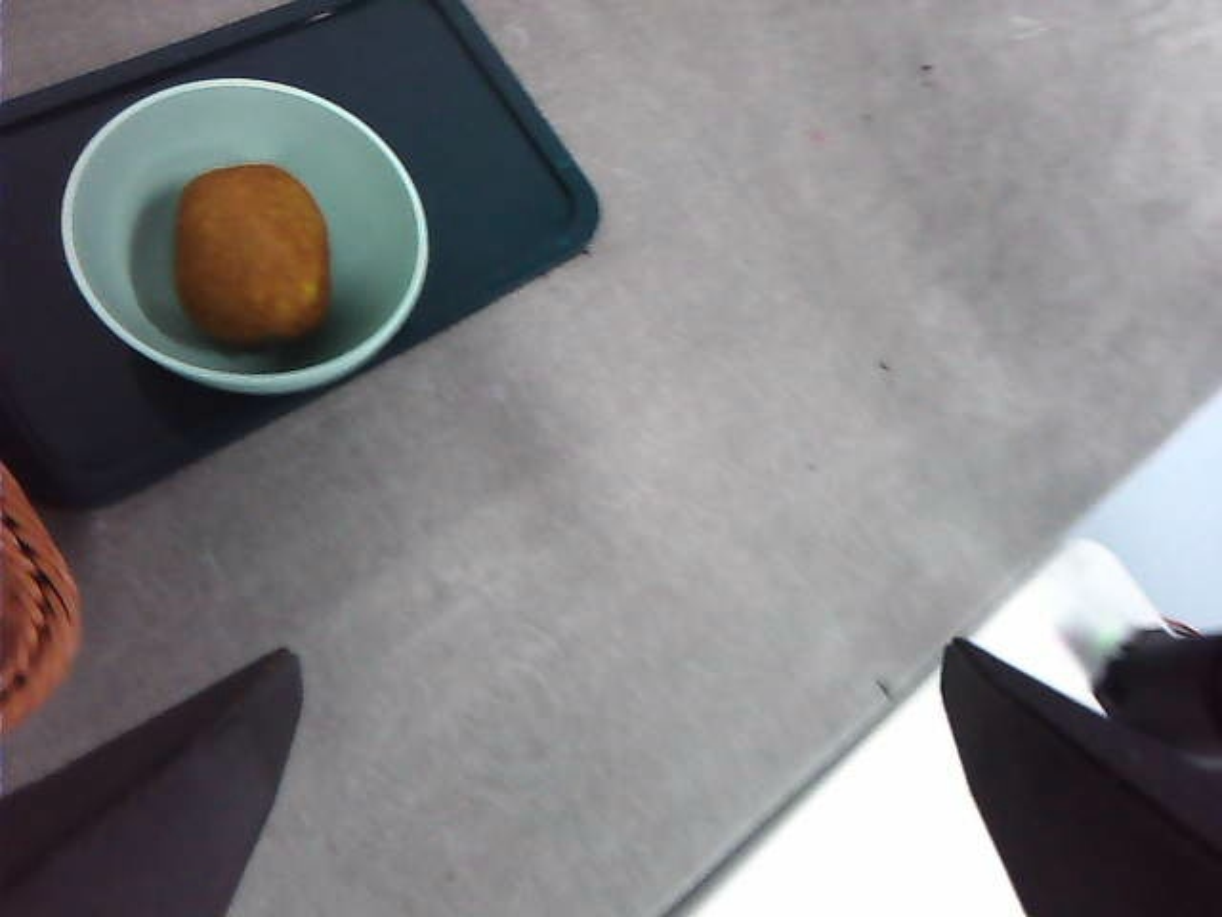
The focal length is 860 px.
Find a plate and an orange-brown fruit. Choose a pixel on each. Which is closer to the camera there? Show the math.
Plate: pixel (485, 134), depth ≈ 42.1 cm
Orange-brown fruit: pixel (251, 251), depth ≈ 32.4 cm
Depths: 32.4 < 42.1
Answer: orange-brown fruit
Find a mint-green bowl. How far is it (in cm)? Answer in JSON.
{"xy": [384, 213], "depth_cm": 35.3}
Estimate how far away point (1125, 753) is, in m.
0.09
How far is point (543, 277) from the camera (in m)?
0.41
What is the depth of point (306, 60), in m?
0.41
